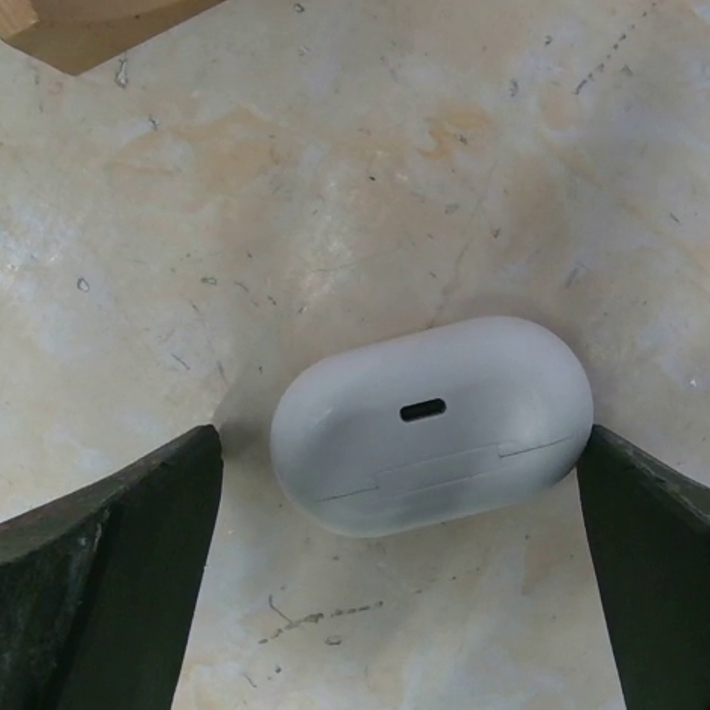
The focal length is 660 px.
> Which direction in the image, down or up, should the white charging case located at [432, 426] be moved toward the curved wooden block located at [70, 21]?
up
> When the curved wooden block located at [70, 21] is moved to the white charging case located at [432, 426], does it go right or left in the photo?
right
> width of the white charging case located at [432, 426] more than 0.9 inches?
yes
